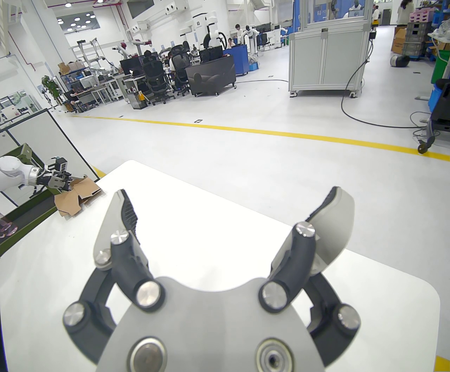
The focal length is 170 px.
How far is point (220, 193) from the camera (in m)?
1.378
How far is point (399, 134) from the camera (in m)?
1.537
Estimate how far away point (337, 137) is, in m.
1.696
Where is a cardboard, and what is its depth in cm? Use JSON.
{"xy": [69, 202], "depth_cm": 56.2}
